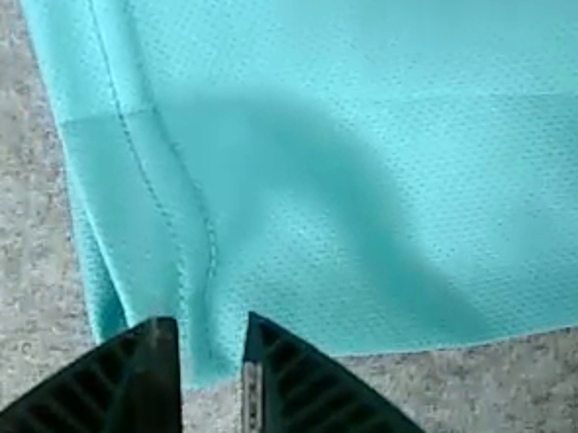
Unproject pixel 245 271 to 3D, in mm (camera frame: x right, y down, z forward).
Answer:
(-9, 12, 189)

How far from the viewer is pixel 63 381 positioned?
112 mm

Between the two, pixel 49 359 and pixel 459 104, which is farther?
pixel 49 359

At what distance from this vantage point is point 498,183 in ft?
0.61

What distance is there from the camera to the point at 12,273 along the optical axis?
0.658 feet

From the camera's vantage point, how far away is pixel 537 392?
0.23m

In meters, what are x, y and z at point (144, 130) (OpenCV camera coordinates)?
(-0.029, -0.017, 0.178)

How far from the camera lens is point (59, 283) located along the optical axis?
0.664 feet

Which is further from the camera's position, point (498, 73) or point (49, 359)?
point (49, 359)

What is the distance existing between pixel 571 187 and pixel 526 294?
0.03 metres

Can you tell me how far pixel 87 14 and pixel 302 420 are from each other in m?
0.10

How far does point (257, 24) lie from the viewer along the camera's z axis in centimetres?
17.4

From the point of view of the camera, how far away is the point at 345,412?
109 millimetres

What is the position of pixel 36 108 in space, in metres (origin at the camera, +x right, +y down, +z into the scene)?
(-0.053, -0.023, 0.183)

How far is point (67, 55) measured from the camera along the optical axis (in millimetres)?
176

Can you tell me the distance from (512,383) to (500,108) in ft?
0.26

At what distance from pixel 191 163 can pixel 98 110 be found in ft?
0.07

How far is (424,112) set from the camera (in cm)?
17.9

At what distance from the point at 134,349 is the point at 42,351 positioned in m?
0.10

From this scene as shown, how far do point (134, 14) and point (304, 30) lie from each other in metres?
0.03

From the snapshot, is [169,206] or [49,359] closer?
[169,206]
